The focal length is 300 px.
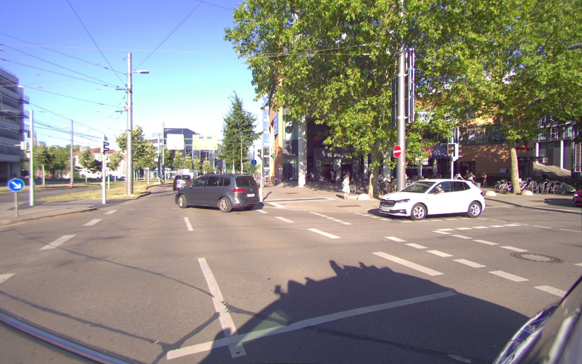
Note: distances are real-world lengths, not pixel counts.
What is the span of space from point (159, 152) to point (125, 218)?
127ft

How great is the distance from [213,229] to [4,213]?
7.83 metres

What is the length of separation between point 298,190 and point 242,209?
13.0 m

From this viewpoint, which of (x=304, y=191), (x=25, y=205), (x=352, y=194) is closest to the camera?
(x=25, y=205)

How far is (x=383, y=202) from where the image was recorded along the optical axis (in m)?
11.6

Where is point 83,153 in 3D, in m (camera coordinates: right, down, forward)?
(-33.29, -3.99, 49.25)

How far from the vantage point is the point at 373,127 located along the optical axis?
18022mm

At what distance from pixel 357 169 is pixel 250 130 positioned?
22902 millimetres

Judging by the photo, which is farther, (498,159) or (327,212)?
(498,159)

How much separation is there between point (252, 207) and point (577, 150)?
2921 inches

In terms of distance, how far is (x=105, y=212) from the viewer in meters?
11.4

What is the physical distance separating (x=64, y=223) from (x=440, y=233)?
1066 centimetres

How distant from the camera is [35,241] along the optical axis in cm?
650

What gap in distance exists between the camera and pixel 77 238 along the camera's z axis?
22.4ft

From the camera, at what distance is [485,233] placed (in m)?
7.80

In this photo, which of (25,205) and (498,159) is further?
(498,159)

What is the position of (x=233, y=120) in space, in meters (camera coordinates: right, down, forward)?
(-4.29, -4.49, 24.29)

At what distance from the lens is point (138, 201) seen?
641 inches

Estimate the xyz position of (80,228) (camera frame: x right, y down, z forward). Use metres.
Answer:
(-5.61, 1.29, 8.16)

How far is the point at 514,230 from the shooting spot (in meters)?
8.31

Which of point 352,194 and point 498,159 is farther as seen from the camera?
point 498,159

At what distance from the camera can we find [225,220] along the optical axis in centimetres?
987

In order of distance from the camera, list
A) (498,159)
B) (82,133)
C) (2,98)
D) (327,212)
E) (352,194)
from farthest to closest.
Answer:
(2,98), (498,159), (82,133), (352,194), (327,212)
